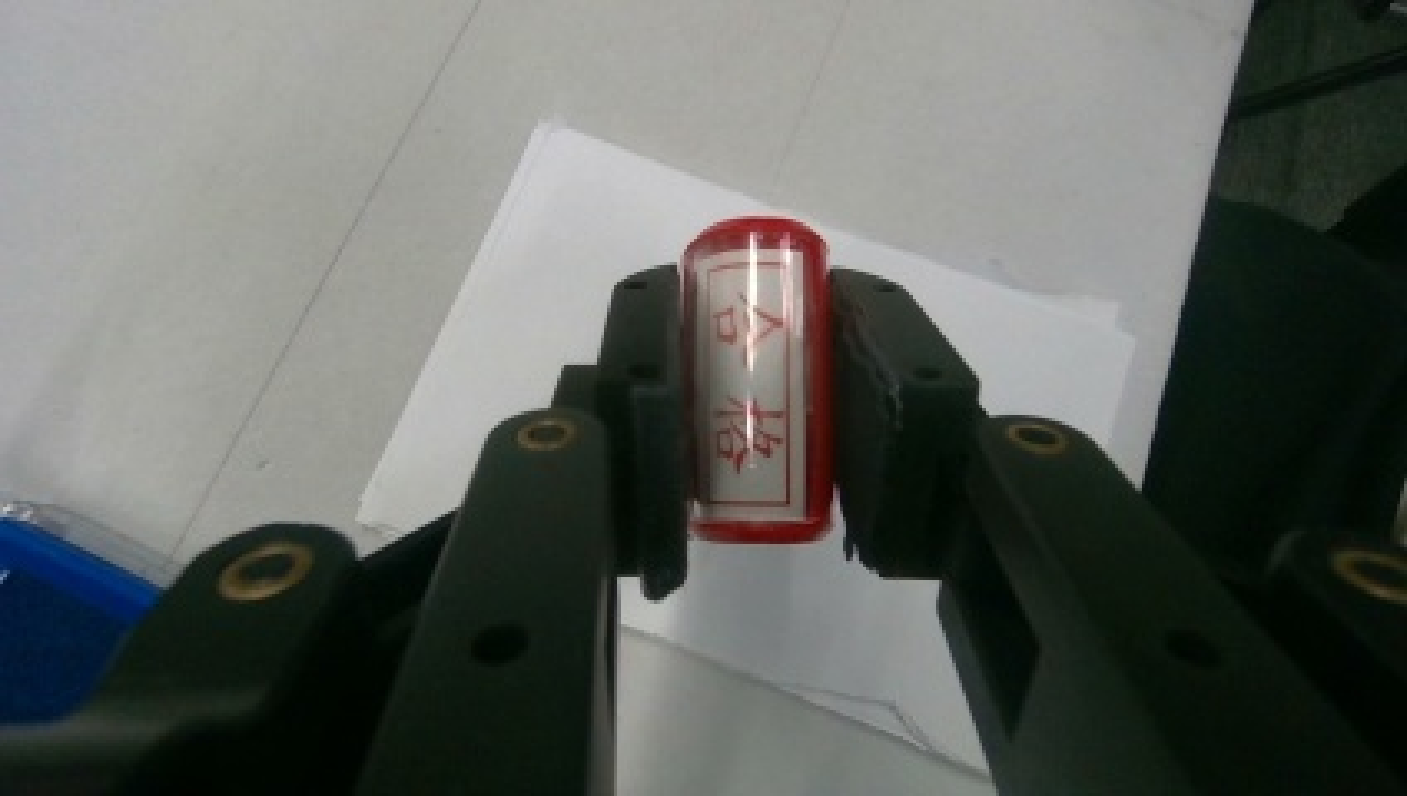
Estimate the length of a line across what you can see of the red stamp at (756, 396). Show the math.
Actual size ≈ 4.6 cm
Edges: (756, 217), (756, 542)
Size in pixels = 542 − 217 = 325 px
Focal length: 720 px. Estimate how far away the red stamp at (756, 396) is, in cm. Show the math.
Depth = focal length × actual size ÷ size in pixels = 720 × 4.6 ÷ 325 = 10.2 cm
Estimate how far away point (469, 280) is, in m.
0.172
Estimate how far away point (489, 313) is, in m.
0.170
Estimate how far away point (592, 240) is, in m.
0.175
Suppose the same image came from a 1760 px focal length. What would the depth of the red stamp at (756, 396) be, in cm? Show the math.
Depth = focal length × actual size ÷ size in pixels = 1760 × 4.6 ÷ 325 = 24.9 cm
